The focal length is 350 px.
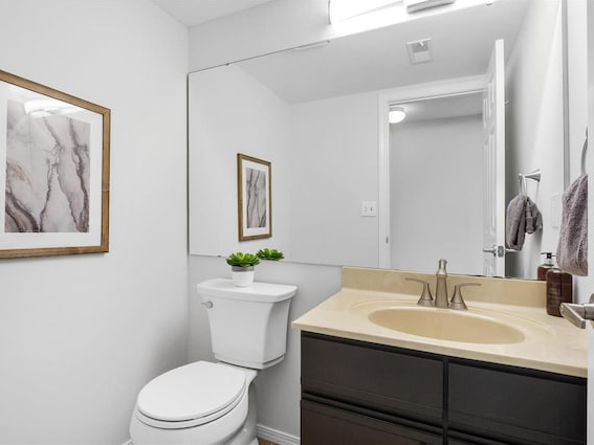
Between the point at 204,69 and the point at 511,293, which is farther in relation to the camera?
the point at 204,69

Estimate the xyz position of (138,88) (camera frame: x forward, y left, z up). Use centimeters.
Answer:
(175, 80, 68)

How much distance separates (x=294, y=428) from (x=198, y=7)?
2.26 m

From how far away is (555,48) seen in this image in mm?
1177

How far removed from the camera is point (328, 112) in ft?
5.51

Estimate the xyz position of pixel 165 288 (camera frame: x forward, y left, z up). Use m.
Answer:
(1.92, 0.73, -0.36)

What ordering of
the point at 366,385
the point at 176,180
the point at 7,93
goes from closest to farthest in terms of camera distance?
the point at 366,385 < the point at 7,93 < the point at 176,180

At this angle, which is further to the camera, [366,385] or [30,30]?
[30,30]

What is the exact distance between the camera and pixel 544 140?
1237 mm

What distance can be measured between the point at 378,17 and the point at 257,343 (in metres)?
1.59

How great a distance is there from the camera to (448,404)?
91cm

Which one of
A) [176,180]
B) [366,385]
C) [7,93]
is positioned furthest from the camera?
[176,180]

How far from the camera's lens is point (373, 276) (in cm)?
155

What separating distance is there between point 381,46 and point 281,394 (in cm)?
175

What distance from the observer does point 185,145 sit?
2059 mm

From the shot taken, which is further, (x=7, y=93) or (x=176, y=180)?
(x=176, y=180)

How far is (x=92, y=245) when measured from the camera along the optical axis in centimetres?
153

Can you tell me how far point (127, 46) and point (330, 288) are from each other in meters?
1.53

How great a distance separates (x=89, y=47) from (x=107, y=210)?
2.35 ft

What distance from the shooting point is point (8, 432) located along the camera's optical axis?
1244 millimetres

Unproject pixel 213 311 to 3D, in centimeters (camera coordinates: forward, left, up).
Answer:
(173, 42, -44)

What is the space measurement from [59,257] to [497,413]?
62.5 inches

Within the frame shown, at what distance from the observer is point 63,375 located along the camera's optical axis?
1425 millimetres
